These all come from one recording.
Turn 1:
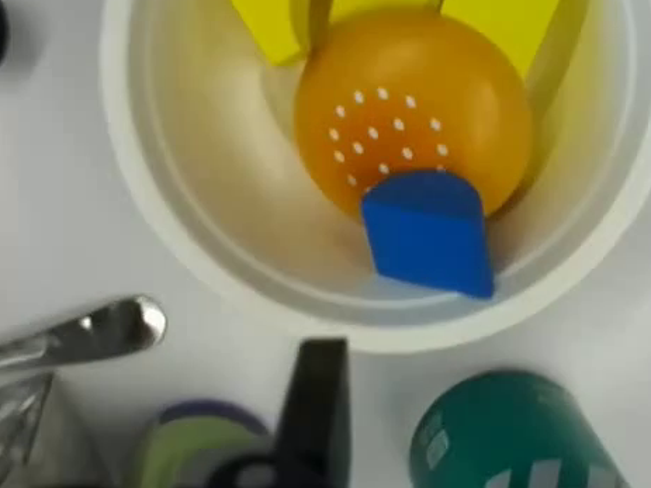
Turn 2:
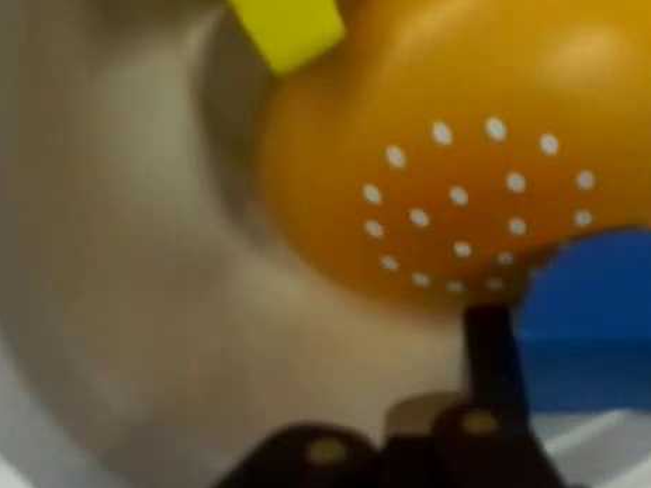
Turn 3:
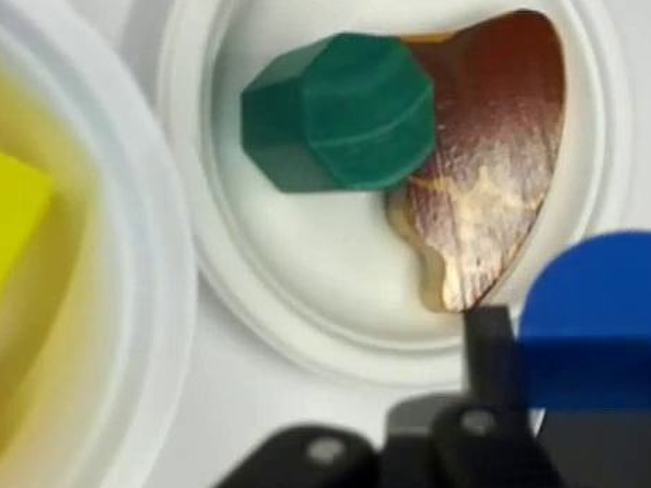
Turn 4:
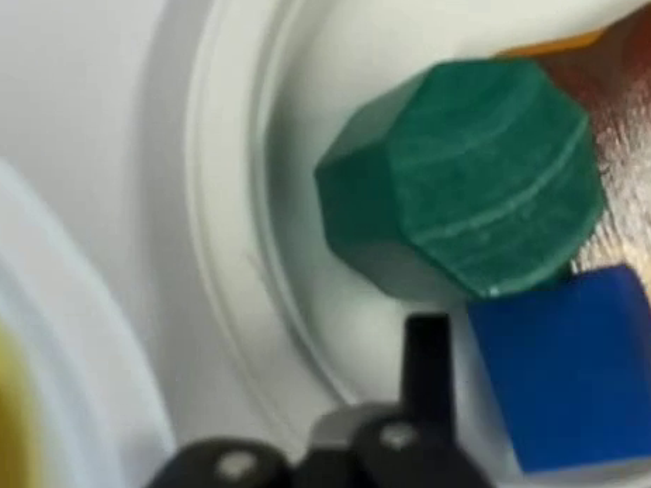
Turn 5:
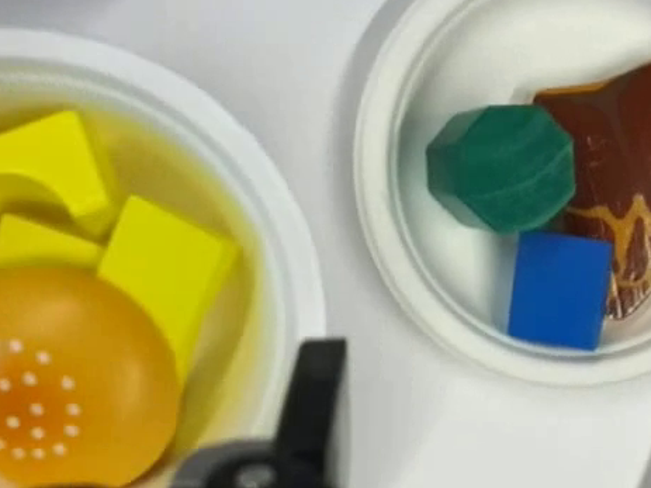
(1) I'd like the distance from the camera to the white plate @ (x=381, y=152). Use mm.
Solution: 325 mm
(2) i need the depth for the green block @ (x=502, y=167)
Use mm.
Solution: 305 mm
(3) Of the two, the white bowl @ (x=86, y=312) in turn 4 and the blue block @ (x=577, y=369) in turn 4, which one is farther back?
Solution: The blue block
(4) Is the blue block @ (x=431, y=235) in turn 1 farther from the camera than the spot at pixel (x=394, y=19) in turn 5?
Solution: No
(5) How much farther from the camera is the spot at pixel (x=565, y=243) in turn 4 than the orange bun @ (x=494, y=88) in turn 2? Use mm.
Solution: 27 mm
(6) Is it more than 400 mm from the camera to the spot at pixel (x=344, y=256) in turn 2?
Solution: No
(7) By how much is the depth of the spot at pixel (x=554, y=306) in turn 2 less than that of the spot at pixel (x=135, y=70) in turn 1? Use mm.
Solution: 113 mm
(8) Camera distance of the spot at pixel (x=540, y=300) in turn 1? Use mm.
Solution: 294 mm
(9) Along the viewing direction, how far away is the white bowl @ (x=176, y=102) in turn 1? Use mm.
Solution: 282 mm
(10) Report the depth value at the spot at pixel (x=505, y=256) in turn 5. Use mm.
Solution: 346 mm
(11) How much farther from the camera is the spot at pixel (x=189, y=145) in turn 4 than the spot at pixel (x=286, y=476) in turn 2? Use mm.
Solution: 64 mm
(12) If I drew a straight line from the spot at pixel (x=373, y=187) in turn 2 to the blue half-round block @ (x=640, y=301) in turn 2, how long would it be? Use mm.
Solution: 43 mm
